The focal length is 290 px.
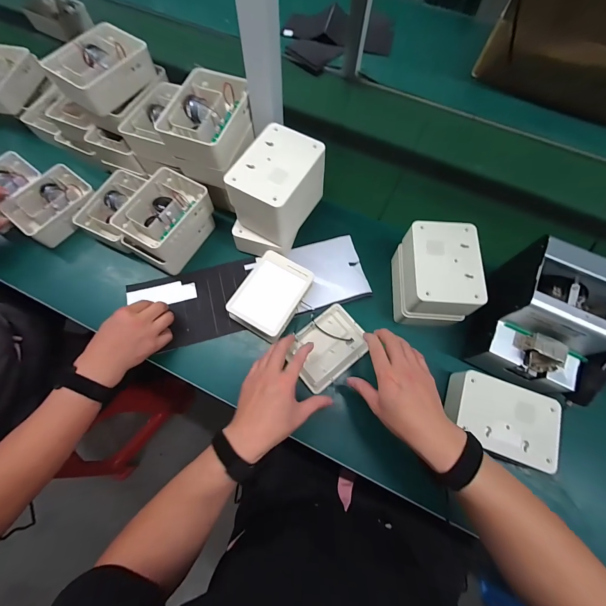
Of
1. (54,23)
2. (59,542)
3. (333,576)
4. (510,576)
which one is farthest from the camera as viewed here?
(59,542)

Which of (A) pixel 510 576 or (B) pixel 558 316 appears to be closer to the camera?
(A) pixel 510 576

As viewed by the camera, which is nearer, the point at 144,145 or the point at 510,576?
the point at 510,576

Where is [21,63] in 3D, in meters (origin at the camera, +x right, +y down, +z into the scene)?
(-0.594, -0.506, 0.610)

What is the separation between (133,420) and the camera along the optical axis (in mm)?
1064

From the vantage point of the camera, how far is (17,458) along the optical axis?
0.352 m

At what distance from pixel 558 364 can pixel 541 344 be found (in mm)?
33

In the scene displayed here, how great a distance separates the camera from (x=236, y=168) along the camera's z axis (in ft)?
1.408

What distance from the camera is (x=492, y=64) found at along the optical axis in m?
0.747

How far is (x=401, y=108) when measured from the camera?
762 mm

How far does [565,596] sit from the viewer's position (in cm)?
26.8

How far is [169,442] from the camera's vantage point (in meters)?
1.126

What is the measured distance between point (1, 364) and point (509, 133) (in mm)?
1111

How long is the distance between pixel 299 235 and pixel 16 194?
21.56 inches

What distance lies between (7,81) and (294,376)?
0.842 m

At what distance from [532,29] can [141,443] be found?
5.258 feet

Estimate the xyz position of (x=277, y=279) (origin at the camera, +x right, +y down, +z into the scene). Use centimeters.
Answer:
(-4.4, -4.1, 50.3)

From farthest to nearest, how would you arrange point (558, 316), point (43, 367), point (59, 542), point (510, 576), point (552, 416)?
point (59, 542)
point (43, 367)
point (552, 416)
point (558, 316)
point (510, 576)

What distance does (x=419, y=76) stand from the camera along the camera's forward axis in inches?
32.28

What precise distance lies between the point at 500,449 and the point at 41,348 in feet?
2.812

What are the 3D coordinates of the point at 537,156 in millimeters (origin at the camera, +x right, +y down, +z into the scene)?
(505, -316, 621)

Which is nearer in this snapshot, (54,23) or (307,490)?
(307,490)

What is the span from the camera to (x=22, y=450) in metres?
0.357
